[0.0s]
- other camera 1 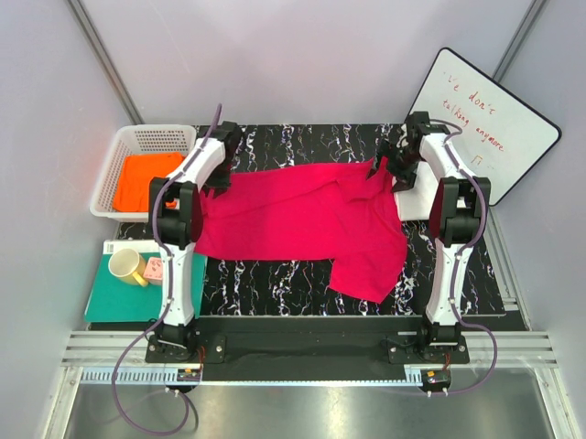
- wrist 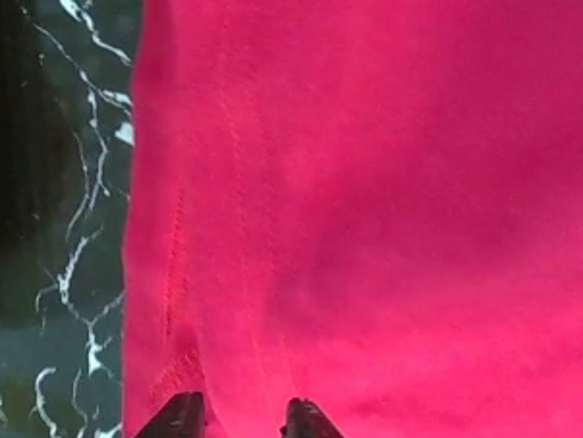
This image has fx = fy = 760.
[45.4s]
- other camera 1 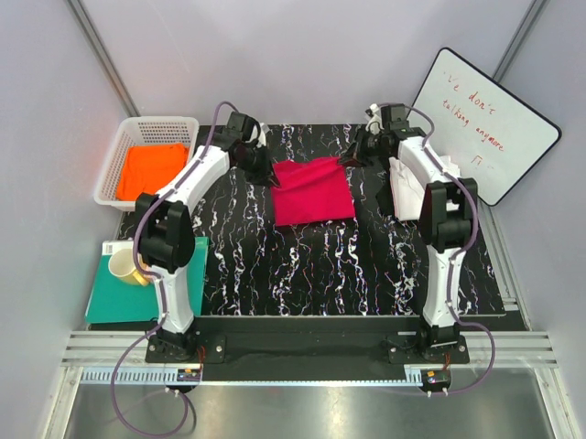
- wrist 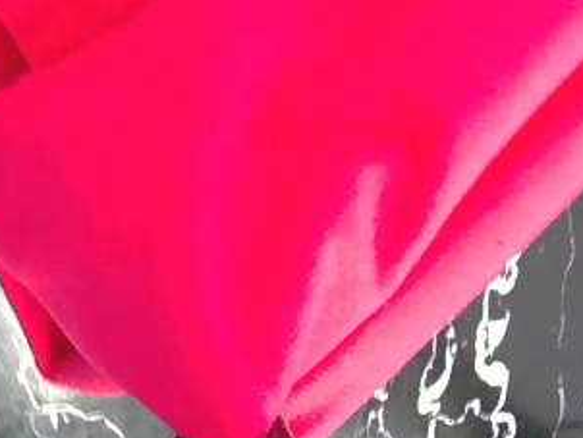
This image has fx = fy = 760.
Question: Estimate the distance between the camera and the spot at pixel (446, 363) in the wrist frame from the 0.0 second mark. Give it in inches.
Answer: 7.0 inches

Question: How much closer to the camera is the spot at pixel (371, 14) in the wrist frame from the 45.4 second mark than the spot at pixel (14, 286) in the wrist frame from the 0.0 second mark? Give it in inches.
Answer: 1.8 inches

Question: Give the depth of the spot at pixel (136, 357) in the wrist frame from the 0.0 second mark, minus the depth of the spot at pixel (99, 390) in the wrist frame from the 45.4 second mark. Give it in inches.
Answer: -2.0 inches

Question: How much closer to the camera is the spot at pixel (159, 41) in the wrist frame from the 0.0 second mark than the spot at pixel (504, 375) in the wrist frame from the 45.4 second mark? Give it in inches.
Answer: 9.4 inches

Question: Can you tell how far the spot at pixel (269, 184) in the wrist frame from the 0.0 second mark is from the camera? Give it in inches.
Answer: 6.8 inches

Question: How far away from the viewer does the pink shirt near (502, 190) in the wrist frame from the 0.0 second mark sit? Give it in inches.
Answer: 6.2 inches

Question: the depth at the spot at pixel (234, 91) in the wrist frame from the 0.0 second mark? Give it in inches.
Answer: 6.5 inches

